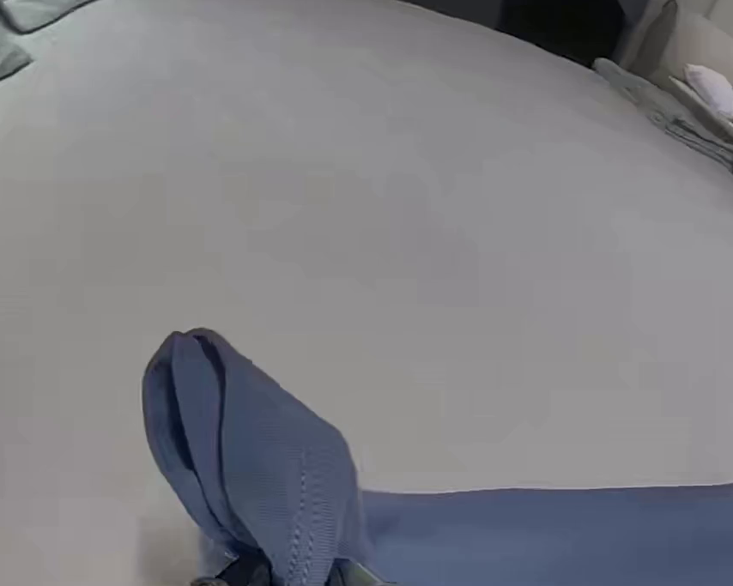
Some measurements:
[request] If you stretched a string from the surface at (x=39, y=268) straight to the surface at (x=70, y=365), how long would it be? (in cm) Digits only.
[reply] 7.8
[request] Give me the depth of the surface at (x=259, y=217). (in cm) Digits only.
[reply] 32.2
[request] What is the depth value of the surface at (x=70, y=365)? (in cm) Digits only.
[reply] 20.8
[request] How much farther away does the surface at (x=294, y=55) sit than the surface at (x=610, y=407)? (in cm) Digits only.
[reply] 29.0
